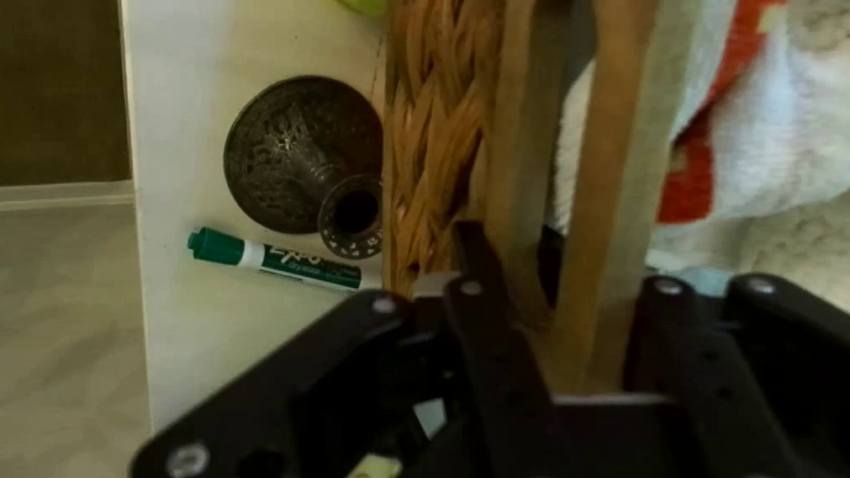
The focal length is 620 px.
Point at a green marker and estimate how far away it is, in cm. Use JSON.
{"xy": [277, 260], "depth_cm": 35.0}
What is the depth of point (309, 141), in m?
0.327
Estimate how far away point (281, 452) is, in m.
0.087
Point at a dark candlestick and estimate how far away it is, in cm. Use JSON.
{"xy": [302, 154], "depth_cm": 32.3}
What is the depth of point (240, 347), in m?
0.377
